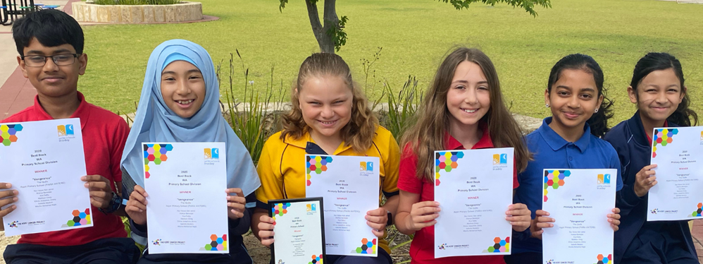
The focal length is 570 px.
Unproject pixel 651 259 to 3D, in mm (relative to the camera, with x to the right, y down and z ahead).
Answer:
(1304, 553, 2456)

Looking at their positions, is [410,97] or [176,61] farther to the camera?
[410,97]

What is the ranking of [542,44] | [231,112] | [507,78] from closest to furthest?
[231,112] < [507,78] < [542,44]

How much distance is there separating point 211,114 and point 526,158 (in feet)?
4.35

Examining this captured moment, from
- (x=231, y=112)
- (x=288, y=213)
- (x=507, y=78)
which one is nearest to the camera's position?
(x=288, y=213)

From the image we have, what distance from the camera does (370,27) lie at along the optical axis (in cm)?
1553

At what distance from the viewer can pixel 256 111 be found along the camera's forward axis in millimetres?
3760

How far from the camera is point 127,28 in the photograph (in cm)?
1464

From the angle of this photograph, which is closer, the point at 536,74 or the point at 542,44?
the point at 536,74

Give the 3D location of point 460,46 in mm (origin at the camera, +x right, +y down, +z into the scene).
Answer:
(487, -383, 2547)

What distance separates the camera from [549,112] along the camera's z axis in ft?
20.2

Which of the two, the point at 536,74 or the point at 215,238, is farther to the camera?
the point at 536,74

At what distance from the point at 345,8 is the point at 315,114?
2061 centimetres

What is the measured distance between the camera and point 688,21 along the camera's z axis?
712 inches

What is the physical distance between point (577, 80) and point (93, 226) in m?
2.10

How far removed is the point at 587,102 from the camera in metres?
2.42

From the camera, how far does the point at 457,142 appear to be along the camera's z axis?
244 centimetres

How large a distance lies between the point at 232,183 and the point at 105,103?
481 cm

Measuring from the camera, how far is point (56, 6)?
61.7ft

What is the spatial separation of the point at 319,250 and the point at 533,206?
0.96 meters

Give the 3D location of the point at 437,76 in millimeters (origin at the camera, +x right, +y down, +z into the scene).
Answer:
(369, -238, 2457)

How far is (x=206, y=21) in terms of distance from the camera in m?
16.6

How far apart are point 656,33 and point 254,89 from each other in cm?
1149
